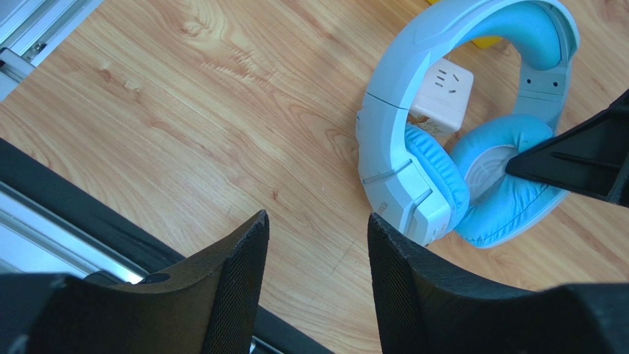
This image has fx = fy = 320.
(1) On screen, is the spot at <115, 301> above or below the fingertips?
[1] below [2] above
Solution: [1] below
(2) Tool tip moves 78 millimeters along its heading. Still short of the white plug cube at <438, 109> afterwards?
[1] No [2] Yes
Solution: [2] Yes
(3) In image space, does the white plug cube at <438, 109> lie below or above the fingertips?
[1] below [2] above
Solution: [2] above
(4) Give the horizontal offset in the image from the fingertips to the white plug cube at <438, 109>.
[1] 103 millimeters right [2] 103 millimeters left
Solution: [1] 103 millimeters right
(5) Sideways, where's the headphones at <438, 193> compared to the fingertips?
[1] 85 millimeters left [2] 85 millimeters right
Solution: [2] 85 millimeters right
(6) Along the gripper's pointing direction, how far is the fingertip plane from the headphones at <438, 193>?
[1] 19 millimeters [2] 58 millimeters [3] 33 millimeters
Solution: [2] 58 millimeters
